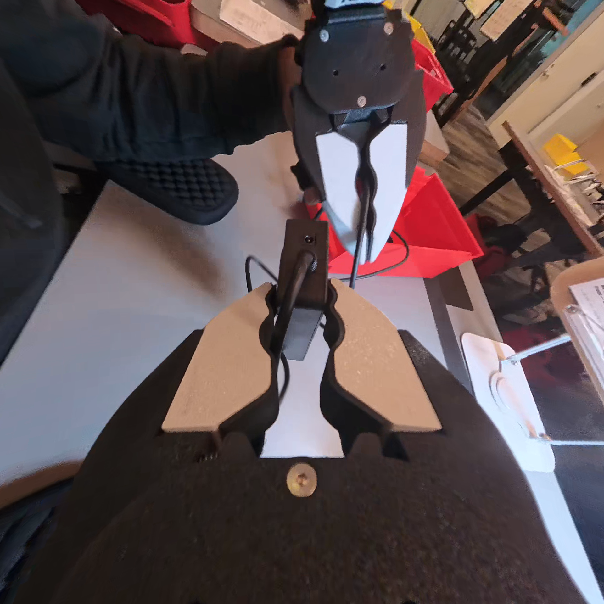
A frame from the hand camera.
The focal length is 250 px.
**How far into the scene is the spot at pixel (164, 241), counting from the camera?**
Close to 33 centimetres.

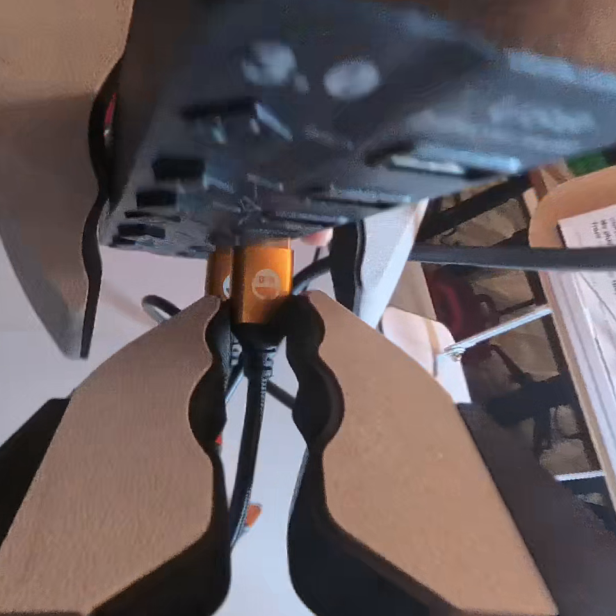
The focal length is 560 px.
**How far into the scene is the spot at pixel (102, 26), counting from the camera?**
Close to 10 centimetres.

